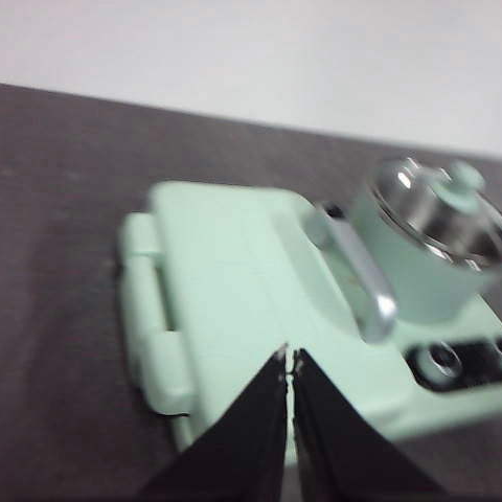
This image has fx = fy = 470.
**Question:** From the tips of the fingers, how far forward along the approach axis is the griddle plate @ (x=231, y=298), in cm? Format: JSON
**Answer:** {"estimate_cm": 20.3}

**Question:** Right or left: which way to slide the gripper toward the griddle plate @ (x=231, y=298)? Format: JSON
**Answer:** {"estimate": "left"}

